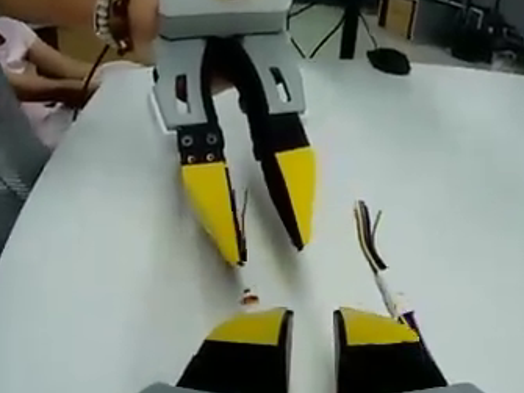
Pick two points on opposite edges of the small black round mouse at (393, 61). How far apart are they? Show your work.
Actual size: about 7.5 cm
Opposite edges: (367, 56), (409, 65)
Apparent size = sqrt((409 - 367)^2 + (65 - 56)^2) = 43 px
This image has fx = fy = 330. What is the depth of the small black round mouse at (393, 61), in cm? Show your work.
Distance = focal length * actual size / apparent size = 330 * 7.5 / 43 = 57.6 cm
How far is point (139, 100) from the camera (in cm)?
38.1
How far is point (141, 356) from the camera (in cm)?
13.2
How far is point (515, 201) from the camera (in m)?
0.27
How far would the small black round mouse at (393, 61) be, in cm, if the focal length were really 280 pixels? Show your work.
Distance = focal length * actual size / apparent size = 280 * 7.5 / 43 = 48.8 cm
